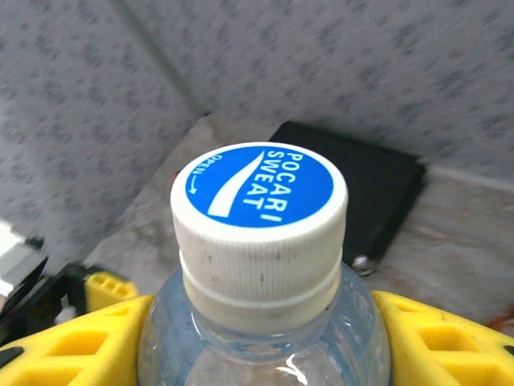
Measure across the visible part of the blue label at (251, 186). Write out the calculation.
Real size ≈ 3.3 cm
Edges: (185, 186), (332, 186)
Size in the image = 332 − 185 = 147 px
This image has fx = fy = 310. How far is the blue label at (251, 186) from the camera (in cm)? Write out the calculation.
Distance from the camera = focal length × real size ÷ size in the image = 310 × 3.3 ÷ 147 = 7.0 cm
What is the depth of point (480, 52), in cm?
36.2
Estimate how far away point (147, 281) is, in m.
0.656
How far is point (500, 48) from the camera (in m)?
0.347
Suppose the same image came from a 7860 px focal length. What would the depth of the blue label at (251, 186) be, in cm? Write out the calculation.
Distance from the camera = focal length × real size ÷ size in the image = 7860 × 3.3 ÷ 147 = 176.4 cm
